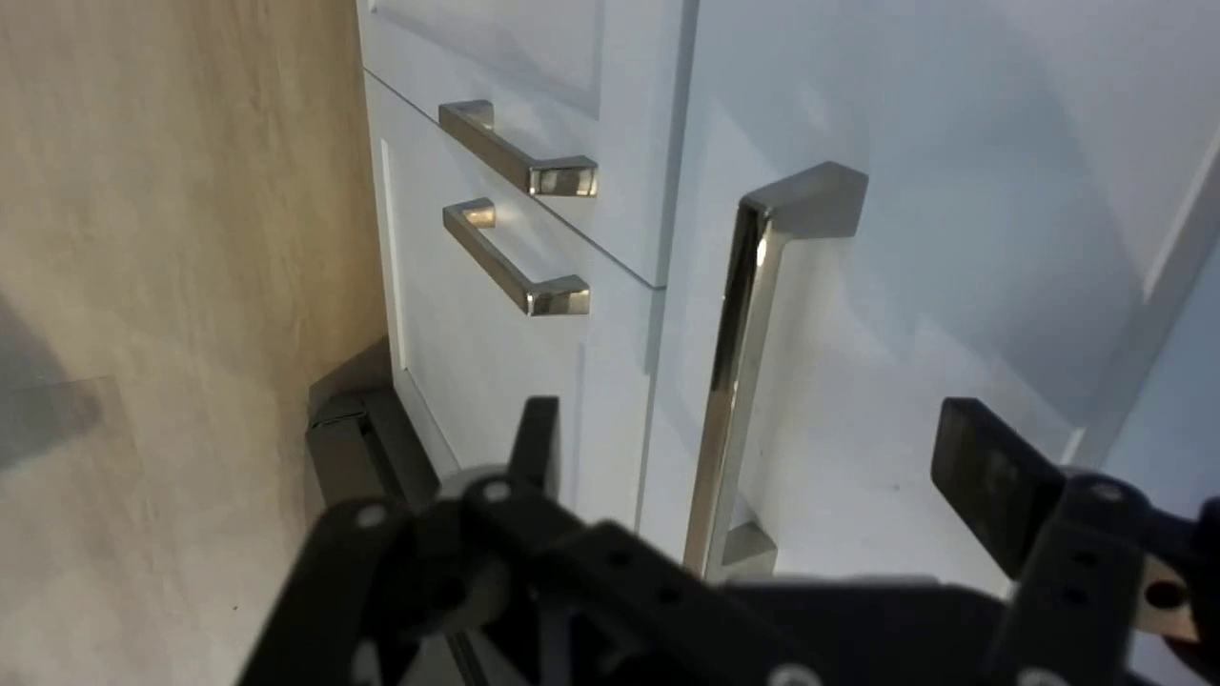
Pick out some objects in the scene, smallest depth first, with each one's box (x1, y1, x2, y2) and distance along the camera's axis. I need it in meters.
- white cabinet: [640, 0, 1220, 590]; 0.146 m
- white cabinet: [356, 0, 695, 286]; 0.291 m

